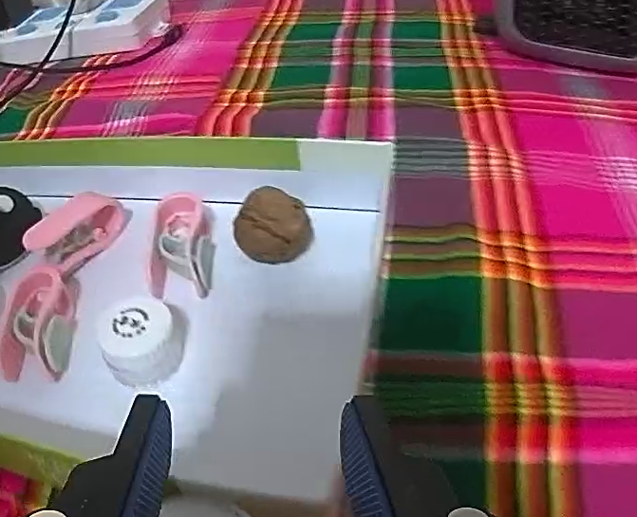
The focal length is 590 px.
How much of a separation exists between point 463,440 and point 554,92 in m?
0.241

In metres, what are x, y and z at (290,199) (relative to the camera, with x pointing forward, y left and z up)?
(0.219, 0.010, 0.022)

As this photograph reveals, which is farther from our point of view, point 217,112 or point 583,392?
point 217,112

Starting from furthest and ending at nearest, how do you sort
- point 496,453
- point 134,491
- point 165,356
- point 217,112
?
point 217,112 → point 165,356 → point 496,453 → point 134,491

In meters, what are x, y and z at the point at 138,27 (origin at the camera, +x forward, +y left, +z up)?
(0.412, 0.135, 0.179)

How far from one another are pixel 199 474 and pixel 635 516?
13.4 cm

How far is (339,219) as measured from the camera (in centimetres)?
24.5

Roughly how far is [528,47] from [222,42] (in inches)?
8.62

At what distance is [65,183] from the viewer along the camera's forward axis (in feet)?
0.878

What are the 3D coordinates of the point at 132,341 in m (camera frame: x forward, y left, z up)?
(0.182, 0.060, -0.027)

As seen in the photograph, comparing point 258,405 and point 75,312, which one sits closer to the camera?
point 258,405

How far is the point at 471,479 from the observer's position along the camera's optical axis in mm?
160

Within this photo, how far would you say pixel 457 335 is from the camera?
20.0 cm

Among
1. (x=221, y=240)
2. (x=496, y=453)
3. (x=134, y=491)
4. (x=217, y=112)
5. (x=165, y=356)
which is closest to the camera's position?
(x=134, y=491)

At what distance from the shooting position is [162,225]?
232 mm

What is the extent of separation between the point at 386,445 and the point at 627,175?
22.9cm

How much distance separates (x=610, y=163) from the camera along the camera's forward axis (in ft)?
0.884

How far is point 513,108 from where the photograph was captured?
1.022ft

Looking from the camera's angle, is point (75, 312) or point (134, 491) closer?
point (134, 491)

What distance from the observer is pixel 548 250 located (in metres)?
0.227

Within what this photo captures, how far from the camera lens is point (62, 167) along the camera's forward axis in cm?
26.1

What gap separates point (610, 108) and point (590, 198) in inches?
3.87

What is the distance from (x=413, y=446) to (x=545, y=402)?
0.152ft
